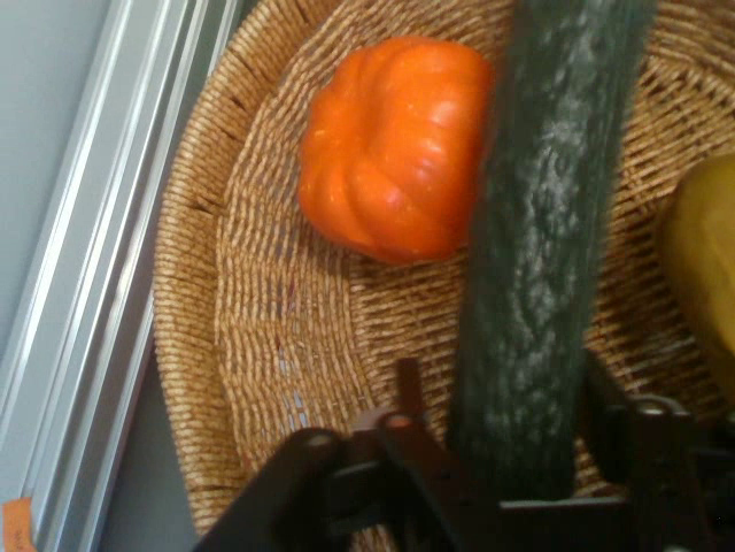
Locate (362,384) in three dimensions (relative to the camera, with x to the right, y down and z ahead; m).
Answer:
(-0.002, 0.041, 0.260)

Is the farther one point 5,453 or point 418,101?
point 5,453

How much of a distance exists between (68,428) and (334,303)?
7.65 inches

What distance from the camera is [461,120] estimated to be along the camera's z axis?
208 mm

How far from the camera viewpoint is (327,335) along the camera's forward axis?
26.6 centimetres

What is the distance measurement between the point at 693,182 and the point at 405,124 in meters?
0.083

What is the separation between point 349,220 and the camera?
22.1 centimetres

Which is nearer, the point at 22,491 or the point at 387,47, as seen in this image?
the point at 387,47

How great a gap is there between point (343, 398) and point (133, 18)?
10.40 inches

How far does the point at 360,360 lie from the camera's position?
26.4 centimetres

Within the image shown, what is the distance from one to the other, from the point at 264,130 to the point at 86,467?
0.750ft

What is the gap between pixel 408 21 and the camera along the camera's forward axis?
0.265 m

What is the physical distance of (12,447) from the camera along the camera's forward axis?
37.5cm

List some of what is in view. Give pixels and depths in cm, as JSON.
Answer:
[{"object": "orange pumpkin", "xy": [396, 143], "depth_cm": 20.9}]

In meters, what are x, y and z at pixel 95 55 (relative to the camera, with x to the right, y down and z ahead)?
(-0.155, -0.125, 0.399)

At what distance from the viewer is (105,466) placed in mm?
382

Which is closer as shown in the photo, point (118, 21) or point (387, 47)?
point (387, 47)

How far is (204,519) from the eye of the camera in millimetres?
204
